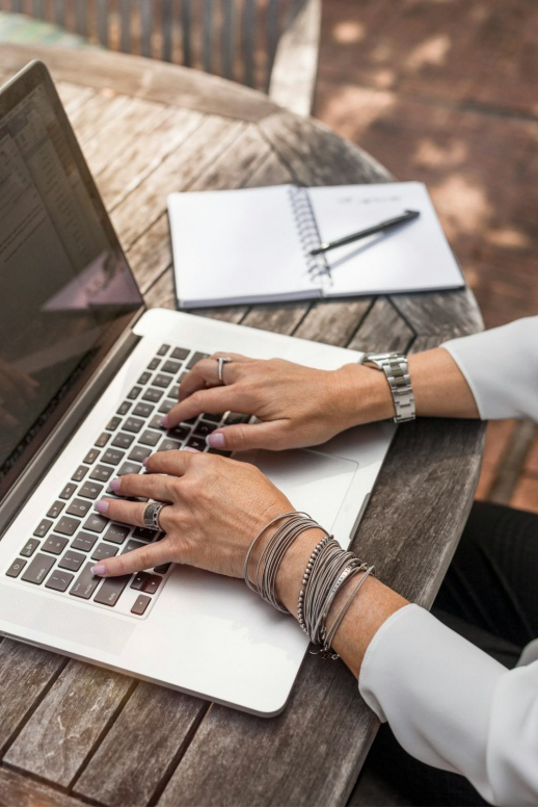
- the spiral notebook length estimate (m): 0.273
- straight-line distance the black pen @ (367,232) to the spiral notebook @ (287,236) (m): 0.081
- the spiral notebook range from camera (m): 1.155
